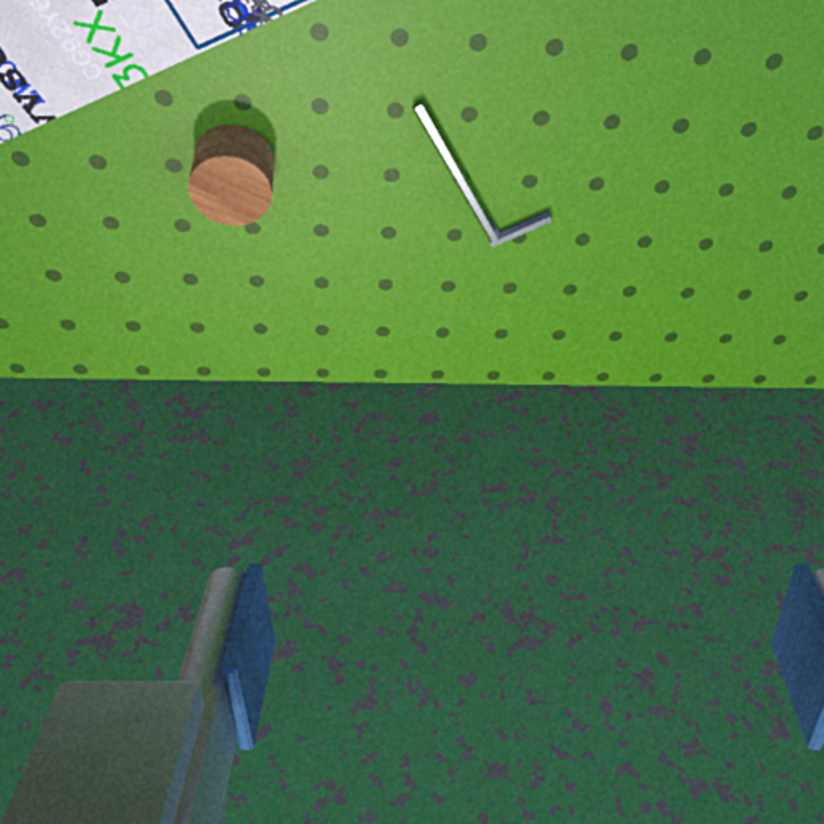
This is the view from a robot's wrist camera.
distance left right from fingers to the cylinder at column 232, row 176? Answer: left: 9.4 centimeters
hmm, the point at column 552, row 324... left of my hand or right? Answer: right
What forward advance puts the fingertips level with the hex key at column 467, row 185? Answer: 27.3 centimeters
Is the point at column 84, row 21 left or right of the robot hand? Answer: left
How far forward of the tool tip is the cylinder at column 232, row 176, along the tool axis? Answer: 24.4 centimeters
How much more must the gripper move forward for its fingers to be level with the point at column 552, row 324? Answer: 29.8 centimeters
